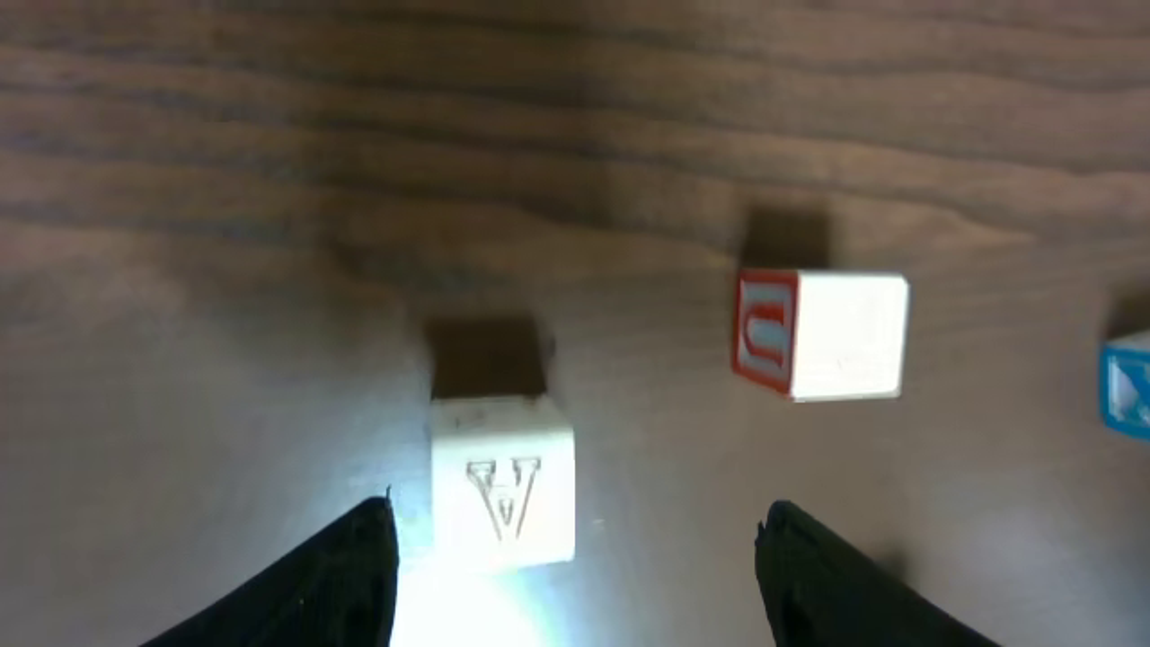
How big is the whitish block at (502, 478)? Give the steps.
Physical span ≈ 3.9 cm
Edge pixels: (500, 397), (506, 566)
Span in pixels = sqrt((506 - 500)^2 + (566 - 397)^2) = 169 px
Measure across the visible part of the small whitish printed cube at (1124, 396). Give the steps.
Physical span ≈ 3.2 cm
Edge pixels: (1124, 338), (1124, 432)
Span in pixels = 432 - 338 = 94 px
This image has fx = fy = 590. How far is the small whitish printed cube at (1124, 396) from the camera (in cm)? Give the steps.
Distance = focal length * physical span / span in pixels = 590 * 3.2 / 94 = 20.1 cm
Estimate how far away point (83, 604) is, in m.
0.132
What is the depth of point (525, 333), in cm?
14.9
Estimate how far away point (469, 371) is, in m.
0.147
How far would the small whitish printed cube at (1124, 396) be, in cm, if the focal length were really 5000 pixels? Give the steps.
Distance = focal length * physical span / span in pixels = 5000 * 3.2 / 94 = 170.2 cm
